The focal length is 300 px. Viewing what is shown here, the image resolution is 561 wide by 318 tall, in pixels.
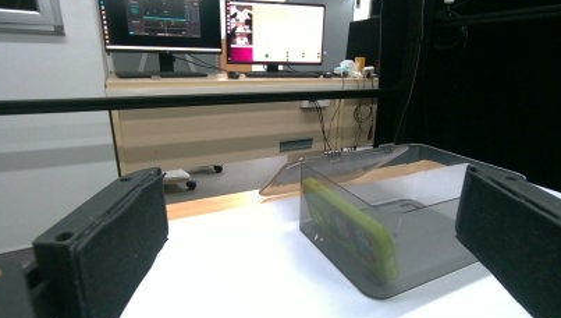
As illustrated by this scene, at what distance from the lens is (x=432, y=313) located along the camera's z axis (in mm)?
286

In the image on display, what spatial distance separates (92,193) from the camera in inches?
51.79

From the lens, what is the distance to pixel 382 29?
1.423 m

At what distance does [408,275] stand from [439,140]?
153.3cm

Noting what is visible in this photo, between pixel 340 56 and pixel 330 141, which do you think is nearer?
pixel 330 141

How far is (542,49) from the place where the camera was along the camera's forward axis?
1142 mm

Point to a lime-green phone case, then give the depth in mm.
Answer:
(352, 233), 307 mm

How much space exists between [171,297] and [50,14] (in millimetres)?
1232

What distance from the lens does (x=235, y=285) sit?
31.6 centimetres

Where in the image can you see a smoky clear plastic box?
(393, 222)

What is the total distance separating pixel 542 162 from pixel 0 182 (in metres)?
2.134

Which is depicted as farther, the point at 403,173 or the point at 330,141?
the point at 330,141

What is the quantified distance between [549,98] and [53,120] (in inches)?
75.54

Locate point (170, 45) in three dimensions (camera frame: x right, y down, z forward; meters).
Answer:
(-0.601, -0.619, 1.637)

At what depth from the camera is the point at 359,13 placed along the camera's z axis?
4923mm

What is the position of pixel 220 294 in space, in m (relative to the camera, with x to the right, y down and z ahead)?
(-0.060, 0.136, 0.301)

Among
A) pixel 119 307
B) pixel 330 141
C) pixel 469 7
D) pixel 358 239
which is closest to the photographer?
pixel 119 307

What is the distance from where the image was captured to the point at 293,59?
6.140 ft

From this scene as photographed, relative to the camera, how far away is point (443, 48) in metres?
1.438
